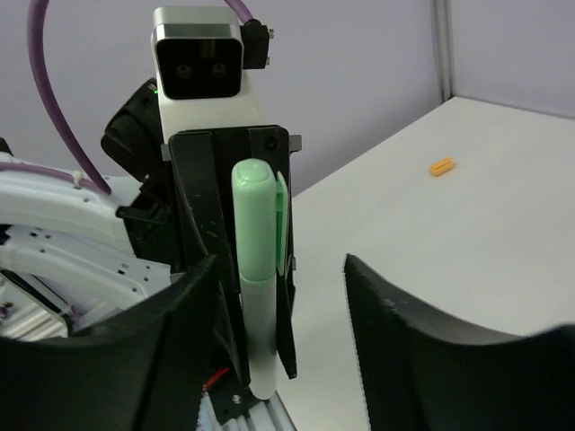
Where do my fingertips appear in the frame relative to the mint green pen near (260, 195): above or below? below
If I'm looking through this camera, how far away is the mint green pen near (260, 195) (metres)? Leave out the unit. 0.11
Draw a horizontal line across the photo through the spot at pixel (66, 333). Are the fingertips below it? no
